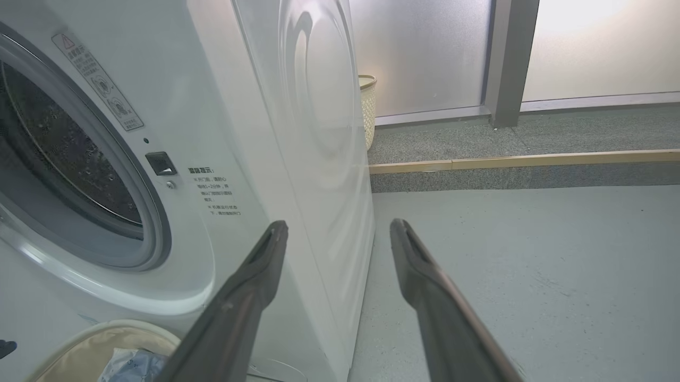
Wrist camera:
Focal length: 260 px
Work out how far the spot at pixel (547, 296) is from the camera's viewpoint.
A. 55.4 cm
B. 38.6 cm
A
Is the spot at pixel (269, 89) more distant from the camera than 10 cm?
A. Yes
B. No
A
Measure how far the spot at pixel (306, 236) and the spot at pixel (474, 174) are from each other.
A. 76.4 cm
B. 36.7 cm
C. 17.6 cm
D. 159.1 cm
A
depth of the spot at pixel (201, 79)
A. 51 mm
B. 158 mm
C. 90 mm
B
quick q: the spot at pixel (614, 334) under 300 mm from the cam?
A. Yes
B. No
B
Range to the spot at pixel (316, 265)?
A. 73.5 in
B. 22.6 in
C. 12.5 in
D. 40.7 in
C
